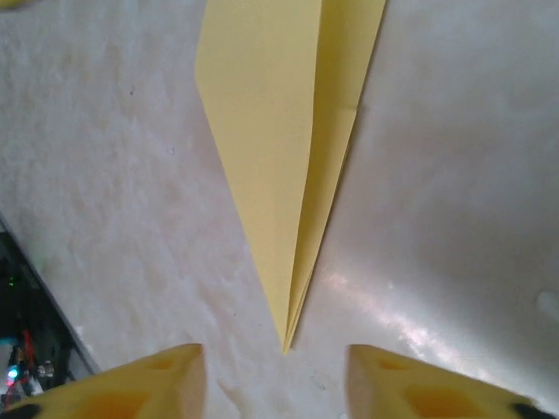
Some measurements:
depth at the spot at (x=206, y=248) (cm)	19.5
camera depth of the spot at (x=452, y=68) (cm)	11.6
farther from viewpoint the spot at (x=463, y=384) vs the spot at (x=171, y=13)	spot at (x=171, y=13)
lens-to-spot at (x=521, y=315) distance (cm)	10.6
deeper object, the spot at (x=121, y=165) vs the spot at (x=345, y=170)	spot at (x=121, y=165)
distance from the spot at (x=171, y=13) to the spot at (x=452, y=68) (cm)	15.7
true distance the spot at (x=521, y=315) to the spot at (x=345, y=170) (cm)	6.9
